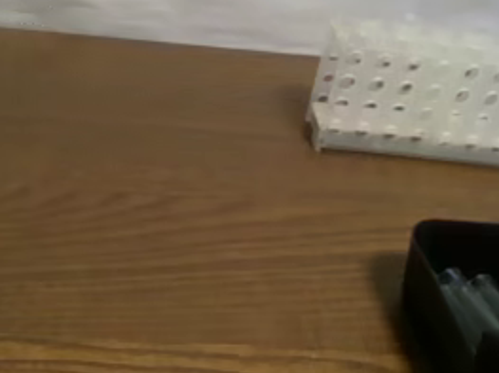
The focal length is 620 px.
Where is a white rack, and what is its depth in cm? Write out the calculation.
Location: (425, 93)
Edge pixels: (435, 158), (448, 32)
Apparent size = √((448 − 435)² + (158 − 32)²) = 127 px
Physical size ≈ 10.0 cm
Depth = focal length × physical size / apparent size = 620 × 10.0 / 127 = 48.8 cm
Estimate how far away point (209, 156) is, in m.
0.458
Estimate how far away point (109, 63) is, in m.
0.576
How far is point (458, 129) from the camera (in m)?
0.481
